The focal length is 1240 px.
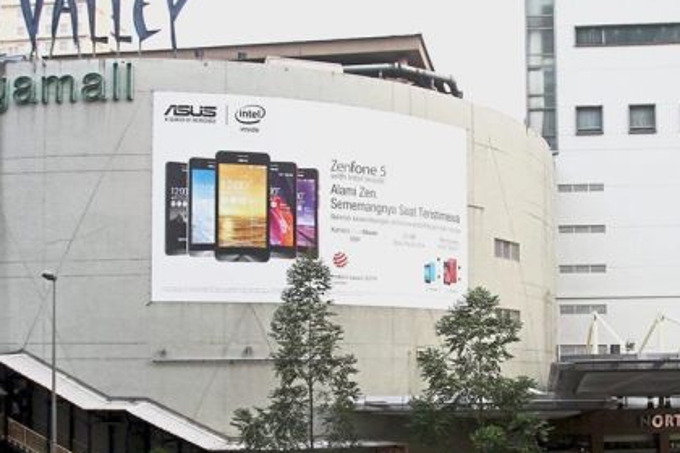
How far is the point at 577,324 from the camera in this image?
75687mm

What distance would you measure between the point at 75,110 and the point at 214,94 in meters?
6.41

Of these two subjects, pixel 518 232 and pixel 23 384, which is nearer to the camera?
pixel 23 384

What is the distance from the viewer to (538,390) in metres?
63.1

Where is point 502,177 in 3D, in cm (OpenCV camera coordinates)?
(859, -260, 6583)

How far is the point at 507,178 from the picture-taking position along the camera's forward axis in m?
66.2

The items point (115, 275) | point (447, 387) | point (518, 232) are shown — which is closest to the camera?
point (447, 387)

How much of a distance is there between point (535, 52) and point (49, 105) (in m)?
33.3

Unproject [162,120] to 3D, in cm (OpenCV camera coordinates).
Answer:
(-804, -481, 5596)

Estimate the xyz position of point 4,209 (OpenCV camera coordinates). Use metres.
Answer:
(-15.38, -0.79, 56.10)

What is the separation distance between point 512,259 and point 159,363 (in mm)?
20932

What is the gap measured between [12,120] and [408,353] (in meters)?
21.6

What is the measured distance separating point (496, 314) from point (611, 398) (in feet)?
65.4

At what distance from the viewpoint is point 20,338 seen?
5533 cm

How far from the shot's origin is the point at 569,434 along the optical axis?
230 ft

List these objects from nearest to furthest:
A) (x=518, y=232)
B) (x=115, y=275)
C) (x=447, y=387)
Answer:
(x=447, y=387) → (x=115, y=275) → (x=518, y=232)

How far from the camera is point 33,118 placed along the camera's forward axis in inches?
2219

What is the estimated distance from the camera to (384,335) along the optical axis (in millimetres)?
58690

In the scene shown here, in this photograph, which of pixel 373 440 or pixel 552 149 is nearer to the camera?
pixel 373 440

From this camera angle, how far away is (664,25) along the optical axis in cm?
7621

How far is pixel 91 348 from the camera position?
55353mm

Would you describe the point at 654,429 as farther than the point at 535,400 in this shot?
Yes

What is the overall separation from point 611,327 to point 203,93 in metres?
31.6
